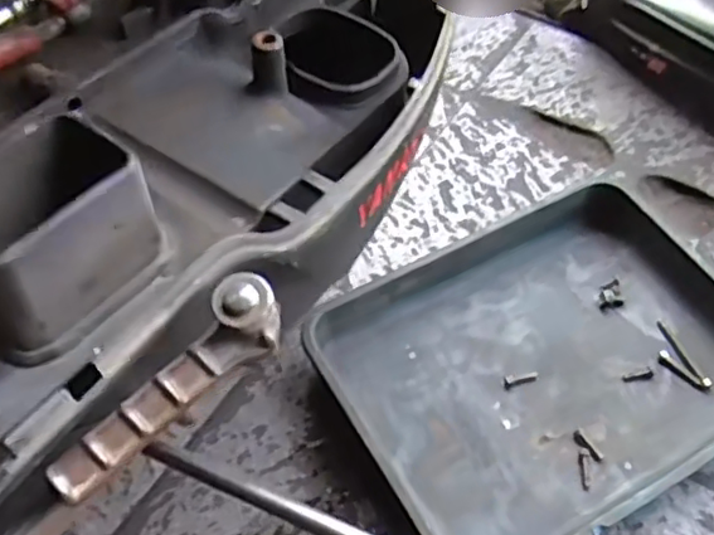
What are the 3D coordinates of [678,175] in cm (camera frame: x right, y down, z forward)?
(34.3, -9.8, 77.4)

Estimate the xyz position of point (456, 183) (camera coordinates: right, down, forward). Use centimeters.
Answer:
(10.5, -8.9, 77.7)

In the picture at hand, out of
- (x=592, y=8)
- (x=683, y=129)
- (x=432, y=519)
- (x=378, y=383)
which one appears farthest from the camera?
(x=592, y=8)

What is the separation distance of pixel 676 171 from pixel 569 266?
18.2 centimetres

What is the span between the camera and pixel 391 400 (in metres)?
0.629

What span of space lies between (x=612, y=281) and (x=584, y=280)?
2.6 centimetres

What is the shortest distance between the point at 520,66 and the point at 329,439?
0.519 metres

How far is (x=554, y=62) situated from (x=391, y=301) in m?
0.415

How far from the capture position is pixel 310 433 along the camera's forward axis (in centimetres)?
61.9

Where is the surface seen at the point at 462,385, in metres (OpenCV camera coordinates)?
(0.092, 0.103, 0.642)

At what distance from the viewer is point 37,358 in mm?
223

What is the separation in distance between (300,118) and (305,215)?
5.9 cm

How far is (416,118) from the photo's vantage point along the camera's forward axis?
31.0cm

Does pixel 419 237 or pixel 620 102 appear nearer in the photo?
pixel 419 237

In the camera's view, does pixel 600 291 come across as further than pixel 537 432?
Yes

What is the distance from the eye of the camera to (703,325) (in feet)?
2.132

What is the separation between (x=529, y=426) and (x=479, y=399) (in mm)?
48

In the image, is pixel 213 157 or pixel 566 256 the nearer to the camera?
pixel 213 157

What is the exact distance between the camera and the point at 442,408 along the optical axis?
2.060ft

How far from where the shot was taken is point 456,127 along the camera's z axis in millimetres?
824

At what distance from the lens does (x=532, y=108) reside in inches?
33.60

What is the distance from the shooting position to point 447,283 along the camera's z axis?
0.688 meters

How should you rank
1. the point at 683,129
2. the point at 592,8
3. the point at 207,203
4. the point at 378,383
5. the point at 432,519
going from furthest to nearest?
the point at 592,8
the point at 683,129
the point at 378,383
the point at 432,519
the point at 207,203
